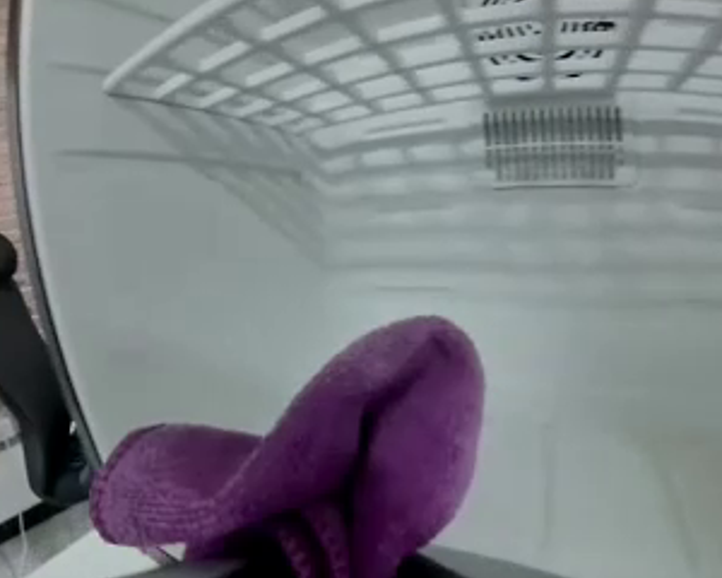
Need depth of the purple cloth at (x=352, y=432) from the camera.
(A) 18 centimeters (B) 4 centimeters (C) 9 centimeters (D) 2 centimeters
C
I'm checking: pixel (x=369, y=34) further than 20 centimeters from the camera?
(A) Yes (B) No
B
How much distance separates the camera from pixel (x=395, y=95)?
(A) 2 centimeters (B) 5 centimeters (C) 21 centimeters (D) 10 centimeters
C
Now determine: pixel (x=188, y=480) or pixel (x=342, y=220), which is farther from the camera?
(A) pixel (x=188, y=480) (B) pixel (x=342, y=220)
B
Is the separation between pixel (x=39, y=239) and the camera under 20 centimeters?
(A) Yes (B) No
A
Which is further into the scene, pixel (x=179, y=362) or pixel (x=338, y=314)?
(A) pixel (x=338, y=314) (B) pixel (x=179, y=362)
A
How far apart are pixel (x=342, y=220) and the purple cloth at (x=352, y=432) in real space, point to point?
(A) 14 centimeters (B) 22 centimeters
B
